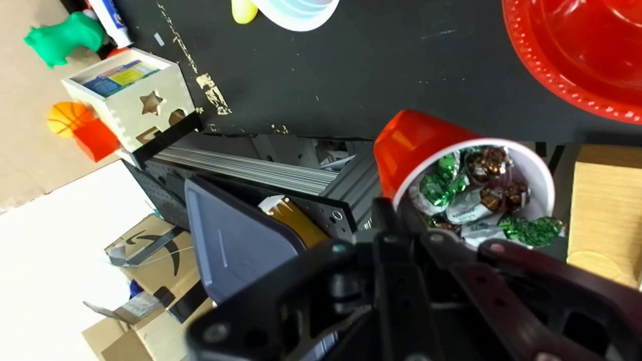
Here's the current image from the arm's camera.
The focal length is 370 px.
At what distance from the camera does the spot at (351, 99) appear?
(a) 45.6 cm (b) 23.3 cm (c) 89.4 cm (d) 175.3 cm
a
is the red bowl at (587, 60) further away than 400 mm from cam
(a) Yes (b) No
b
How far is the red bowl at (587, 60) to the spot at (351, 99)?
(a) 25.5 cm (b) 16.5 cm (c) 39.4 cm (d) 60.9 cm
a
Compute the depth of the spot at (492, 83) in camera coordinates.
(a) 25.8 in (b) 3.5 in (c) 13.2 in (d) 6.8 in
c
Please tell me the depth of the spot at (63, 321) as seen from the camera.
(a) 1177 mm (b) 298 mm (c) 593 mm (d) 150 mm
a
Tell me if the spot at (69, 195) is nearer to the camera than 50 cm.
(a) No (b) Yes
a
